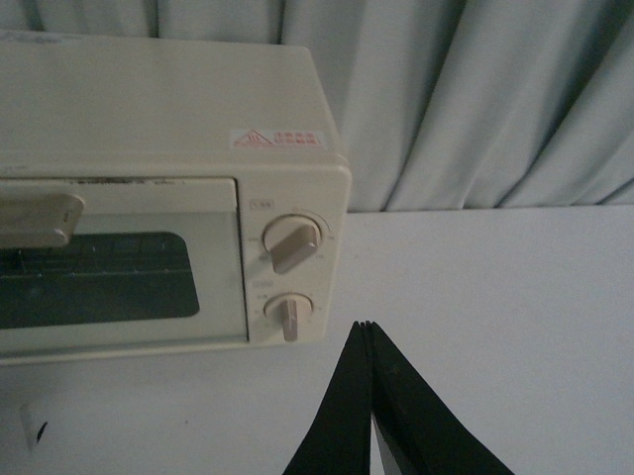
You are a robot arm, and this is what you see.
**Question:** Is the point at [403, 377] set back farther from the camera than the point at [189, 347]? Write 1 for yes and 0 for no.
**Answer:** 0

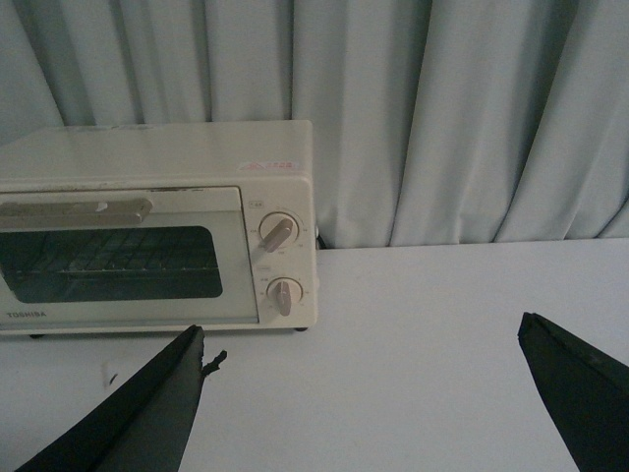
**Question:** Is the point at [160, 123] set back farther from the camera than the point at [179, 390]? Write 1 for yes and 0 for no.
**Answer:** 1

